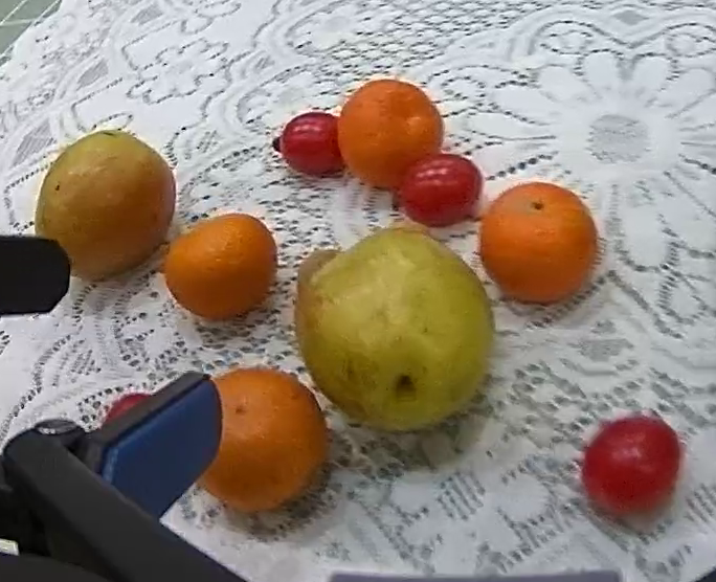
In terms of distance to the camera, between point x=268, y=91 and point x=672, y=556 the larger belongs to point x=268, y=91.
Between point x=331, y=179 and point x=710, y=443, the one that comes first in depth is point x=710, y=443.
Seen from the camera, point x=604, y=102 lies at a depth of 35.6 centimetres.
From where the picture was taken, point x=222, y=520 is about 26.3 centimetres away.
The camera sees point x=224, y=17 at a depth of 50.3 centimetres.
